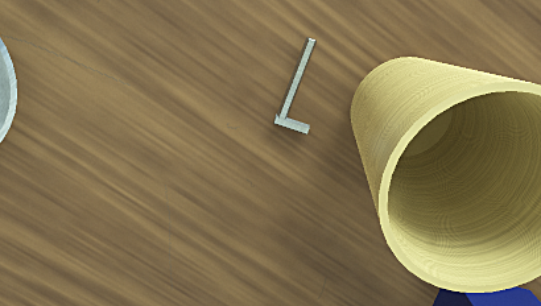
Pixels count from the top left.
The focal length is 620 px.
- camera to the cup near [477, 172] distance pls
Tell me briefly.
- I'd estimate 286mm.
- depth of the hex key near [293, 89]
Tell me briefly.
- 311mm from the camera.
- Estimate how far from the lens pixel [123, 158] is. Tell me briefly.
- About 321mm from the camera.
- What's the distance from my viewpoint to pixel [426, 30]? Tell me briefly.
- Around 311mm.
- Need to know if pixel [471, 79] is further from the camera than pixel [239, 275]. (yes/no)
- no
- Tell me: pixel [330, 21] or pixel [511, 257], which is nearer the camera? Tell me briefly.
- Pixel [511, 257] is nearer the lens.
